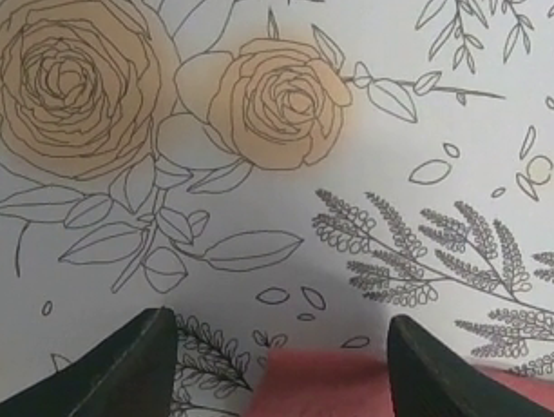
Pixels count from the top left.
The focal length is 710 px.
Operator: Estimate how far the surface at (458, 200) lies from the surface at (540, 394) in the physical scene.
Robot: Best guess: 5 centimetres.
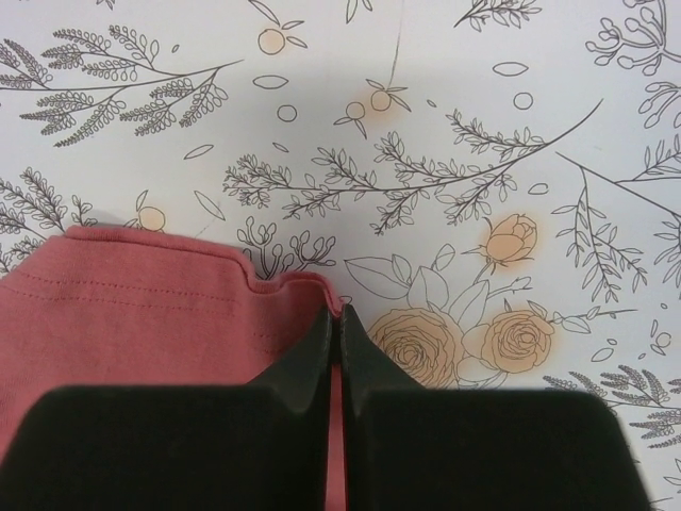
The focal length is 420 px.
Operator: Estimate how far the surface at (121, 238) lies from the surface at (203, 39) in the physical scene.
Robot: Best guess: 7 centimetres.
